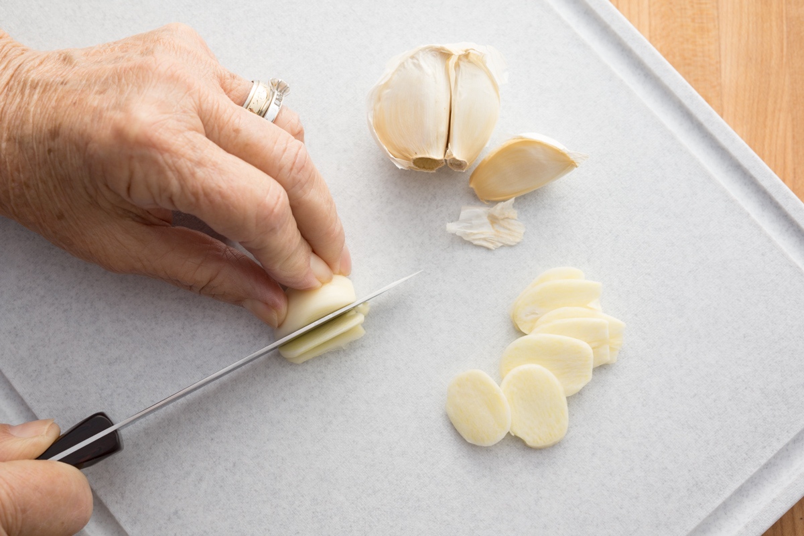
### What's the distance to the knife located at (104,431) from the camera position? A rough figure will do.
21 cm from the camera.

